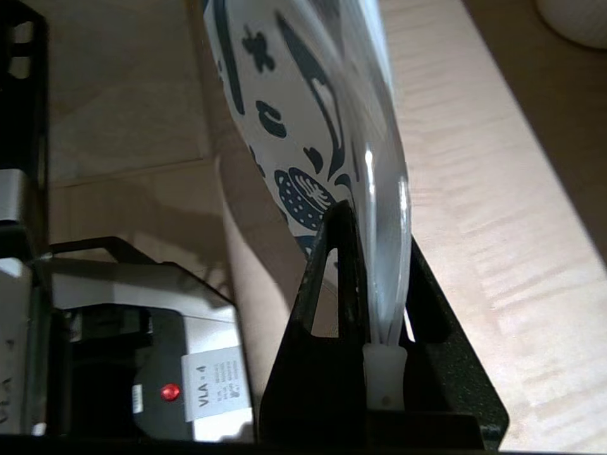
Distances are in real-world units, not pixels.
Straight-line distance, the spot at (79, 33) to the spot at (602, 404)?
About 61 inches

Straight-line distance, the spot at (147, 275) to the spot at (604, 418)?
About 27 inches

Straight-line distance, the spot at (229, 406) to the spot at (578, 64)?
About 25 inches

